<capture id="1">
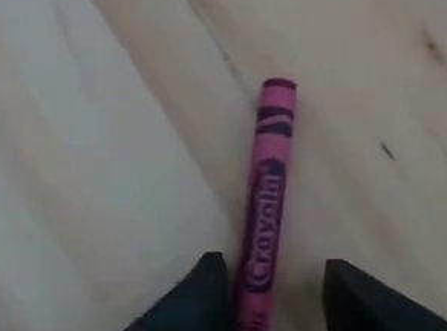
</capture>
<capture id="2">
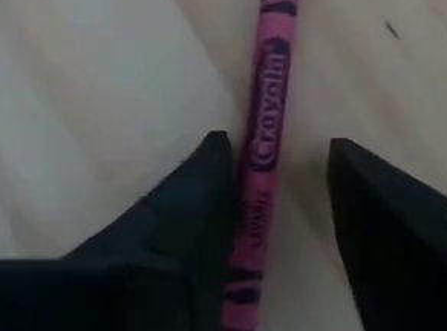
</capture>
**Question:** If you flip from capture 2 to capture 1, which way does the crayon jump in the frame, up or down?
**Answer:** down

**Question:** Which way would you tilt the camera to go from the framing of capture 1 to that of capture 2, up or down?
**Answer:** down

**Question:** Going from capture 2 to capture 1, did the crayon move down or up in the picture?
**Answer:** down

